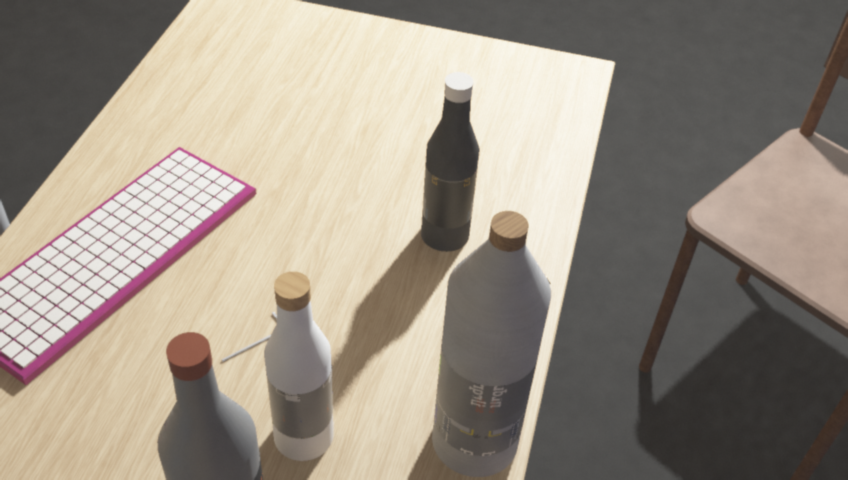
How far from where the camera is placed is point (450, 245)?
3.759 feet

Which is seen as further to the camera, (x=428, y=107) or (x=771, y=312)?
(x=771, y=312)

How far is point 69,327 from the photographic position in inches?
40.45

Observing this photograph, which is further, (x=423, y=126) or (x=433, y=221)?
(x=423, y=126)

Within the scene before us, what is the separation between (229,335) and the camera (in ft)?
3.450

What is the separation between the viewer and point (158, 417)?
97.6cm

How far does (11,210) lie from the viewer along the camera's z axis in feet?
7.677

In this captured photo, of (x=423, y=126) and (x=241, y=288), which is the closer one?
(x=241, y=288)

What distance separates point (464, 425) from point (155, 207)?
0.497 meters

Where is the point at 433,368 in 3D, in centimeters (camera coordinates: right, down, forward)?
(1.0, 13.8, 103.4)

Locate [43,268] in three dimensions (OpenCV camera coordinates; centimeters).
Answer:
(-42.8, 3.2, 108.3)

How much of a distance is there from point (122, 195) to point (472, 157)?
435 millimetres

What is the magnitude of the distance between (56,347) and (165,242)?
17.6 cm

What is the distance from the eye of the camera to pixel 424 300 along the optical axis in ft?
3.606

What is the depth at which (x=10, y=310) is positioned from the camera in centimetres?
103.9

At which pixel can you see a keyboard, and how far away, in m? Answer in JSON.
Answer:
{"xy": [110, 258], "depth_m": 1.098}

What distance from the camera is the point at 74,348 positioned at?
40.54 inches

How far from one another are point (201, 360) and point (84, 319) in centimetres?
43.6
